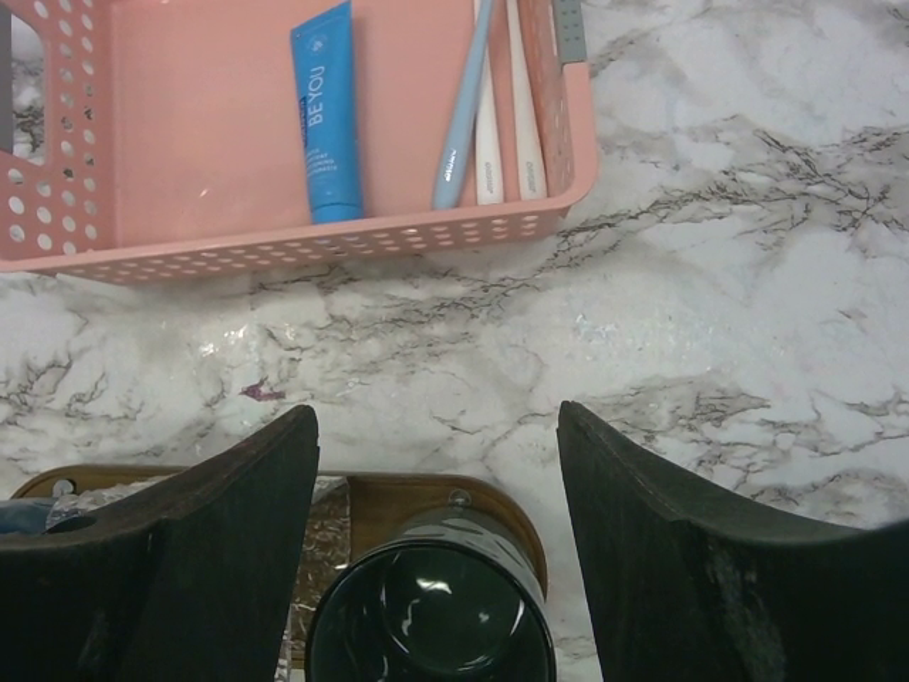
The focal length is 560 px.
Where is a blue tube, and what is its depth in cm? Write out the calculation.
Pixel: (320, 41)
Opposite edges: (299, 114), (355, 111)
Apparent span = √((355 − 299)² + (114 − 111)²) = 56 px
Physical span ≈ 3.2 cm
Distance from the camera = focal length × physical span / apparent span = 560 × 3.2 / 56 = 32.0 cm
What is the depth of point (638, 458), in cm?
10.1
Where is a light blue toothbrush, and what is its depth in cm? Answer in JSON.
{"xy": [456, 155], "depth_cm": 31.5}
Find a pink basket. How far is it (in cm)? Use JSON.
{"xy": [168, 178], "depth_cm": 34.5}
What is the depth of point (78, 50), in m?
0.33
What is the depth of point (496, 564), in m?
0.20
